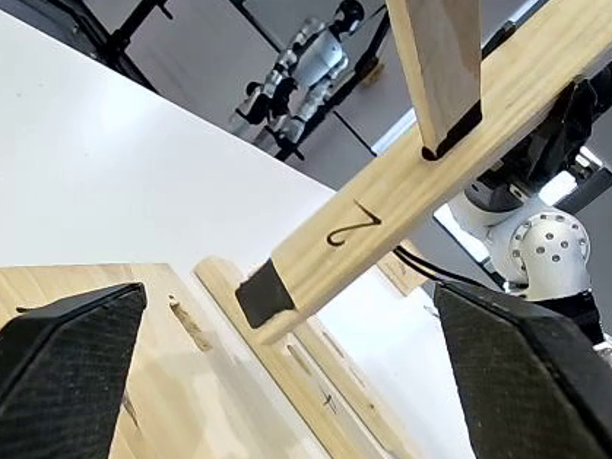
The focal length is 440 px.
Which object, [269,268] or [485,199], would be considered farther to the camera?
[485,199]

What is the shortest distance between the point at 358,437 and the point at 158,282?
0.602ft

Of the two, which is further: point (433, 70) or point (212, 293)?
point (212, 293)

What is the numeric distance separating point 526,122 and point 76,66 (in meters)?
0.489

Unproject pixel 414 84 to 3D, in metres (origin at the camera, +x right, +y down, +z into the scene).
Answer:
(0.040, -0.053, 0.169)

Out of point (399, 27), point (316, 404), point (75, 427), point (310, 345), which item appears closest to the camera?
point (75, 427)

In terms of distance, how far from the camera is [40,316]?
0.067 meters

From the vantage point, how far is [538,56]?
8.30 inches

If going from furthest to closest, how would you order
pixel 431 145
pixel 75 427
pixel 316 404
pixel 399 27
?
1. pixel 316 404
2. pixel 431 145
3. pixel 399 27
4. pixel 75 427

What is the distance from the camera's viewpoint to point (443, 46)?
15.7 cm

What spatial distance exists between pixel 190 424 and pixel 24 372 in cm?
15.2

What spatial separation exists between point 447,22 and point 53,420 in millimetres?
158

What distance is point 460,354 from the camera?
0.088 meters

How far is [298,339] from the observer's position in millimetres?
416

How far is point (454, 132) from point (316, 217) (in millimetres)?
74

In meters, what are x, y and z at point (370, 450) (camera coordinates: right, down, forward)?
(0.047, 0.163, 0.316)

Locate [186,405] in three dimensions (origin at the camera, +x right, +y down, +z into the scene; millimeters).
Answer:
(-56, 82, 201)

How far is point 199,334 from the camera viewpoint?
256mm

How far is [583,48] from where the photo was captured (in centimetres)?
21.0

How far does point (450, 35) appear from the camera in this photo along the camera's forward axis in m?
0.156

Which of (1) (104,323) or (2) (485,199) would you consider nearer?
(1) (104,323)

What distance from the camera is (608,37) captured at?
0.210 m

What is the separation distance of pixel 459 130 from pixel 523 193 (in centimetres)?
13.8
